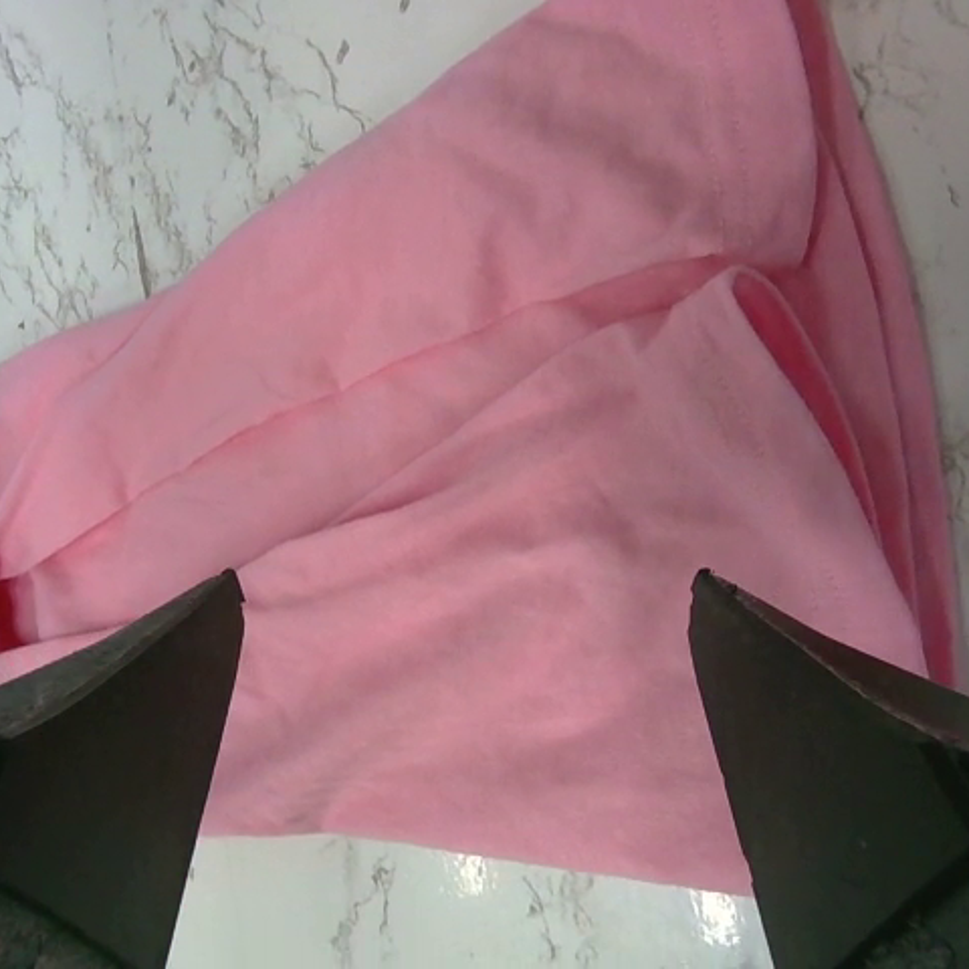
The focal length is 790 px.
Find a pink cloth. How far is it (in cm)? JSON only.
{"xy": [570, 344], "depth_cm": 21.9}
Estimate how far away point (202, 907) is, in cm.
32.9
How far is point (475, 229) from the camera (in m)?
0.233
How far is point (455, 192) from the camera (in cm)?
23.2
